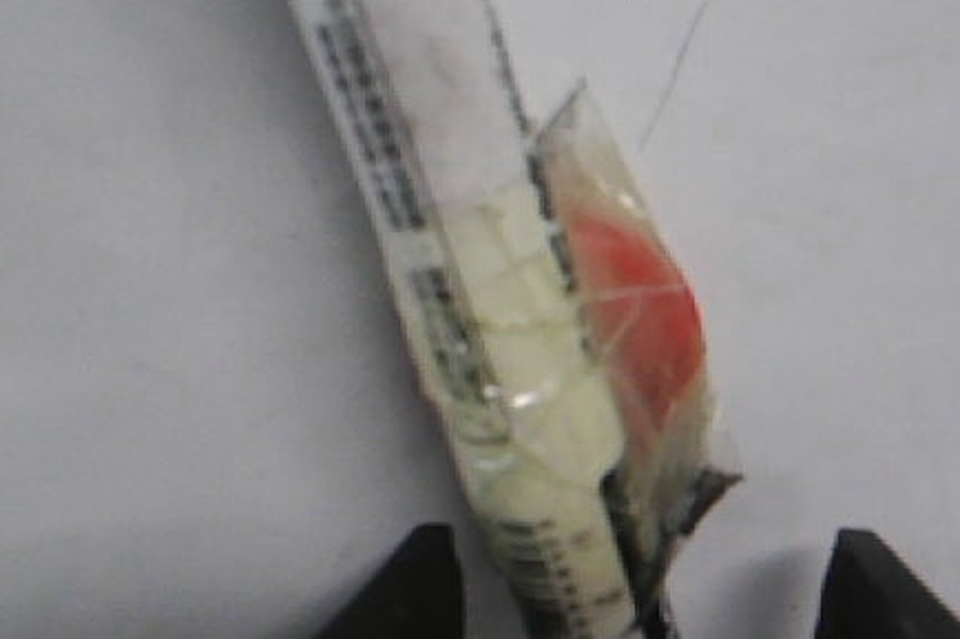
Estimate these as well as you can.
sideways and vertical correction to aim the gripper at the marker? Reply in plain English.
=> Jog 0.8cm left and 3.8cm up.
